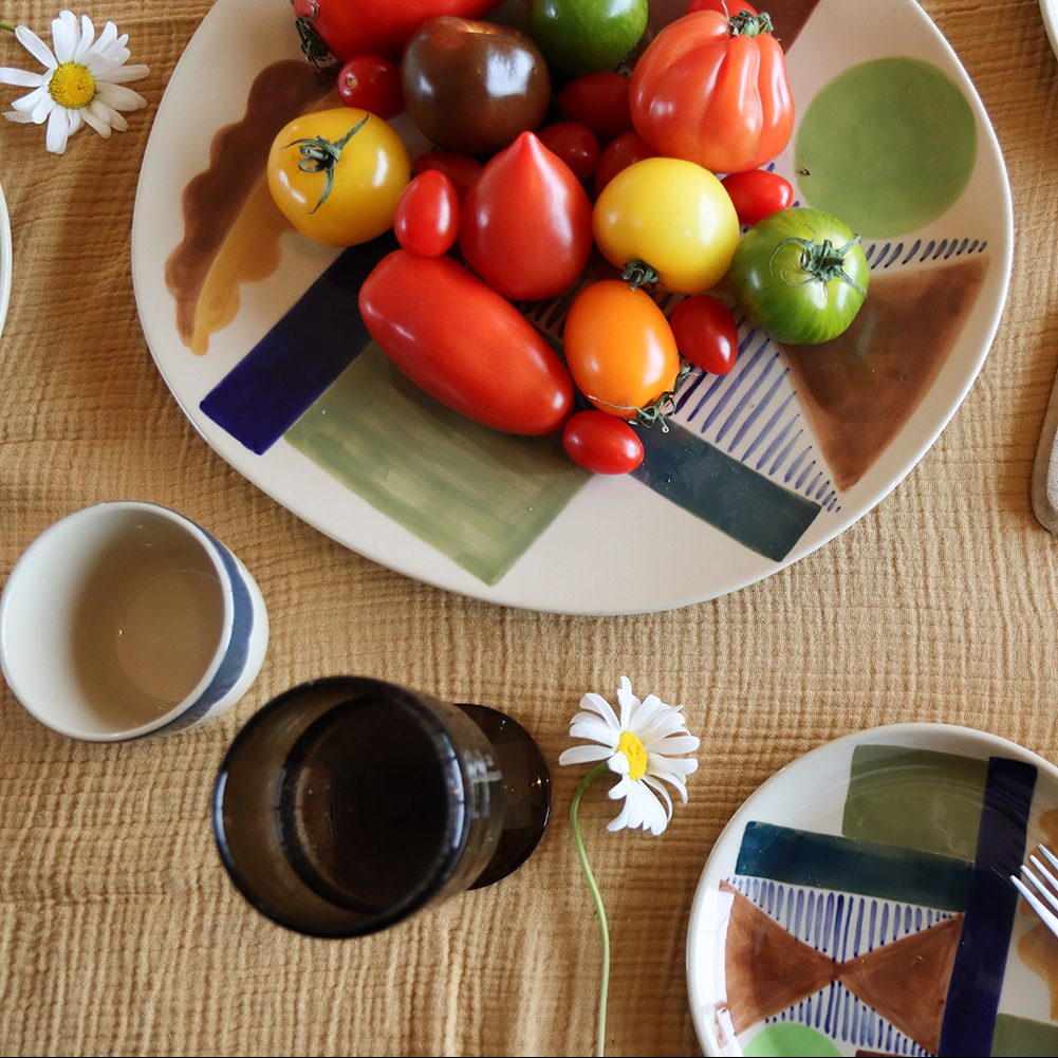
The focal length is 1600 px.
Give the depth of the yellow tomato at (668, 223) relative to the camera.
The distance from the camera to the yellow tomato at (668, 223) is 62.1 centimetres.

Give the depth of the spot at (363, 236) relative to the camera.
The distance from the camera to the spot at (363, 236) is 66.0 centimetres.

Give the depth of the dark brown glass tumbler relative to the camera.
The distance from the camera to the dark brown glass tumbler is 56.1 centimetres.

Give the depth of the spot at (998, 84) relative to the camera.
The distance from the camera to the spot at (998, 84) is 67.5 centimetres.

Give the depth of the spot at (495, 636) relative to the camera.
The distance from the camera to the spot at (495, 636) is 65.0 centimetres.

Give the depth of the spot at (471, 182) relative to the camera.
The distance from the camera to the spot at (471, 182) is 65.2 centimetres.

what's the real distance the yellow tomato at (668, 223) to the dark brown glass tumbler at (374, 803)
A straight line from the yellow tomato at (668, 223) to the dark brown glass tumbler at (374, 803) would be 24.8 centimetres long.

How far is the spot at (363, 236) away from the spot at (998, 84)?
In the real scene, the spot at (363, 236) and the spot at (998, 84) are separated by 27.5 centimetres, point to point.

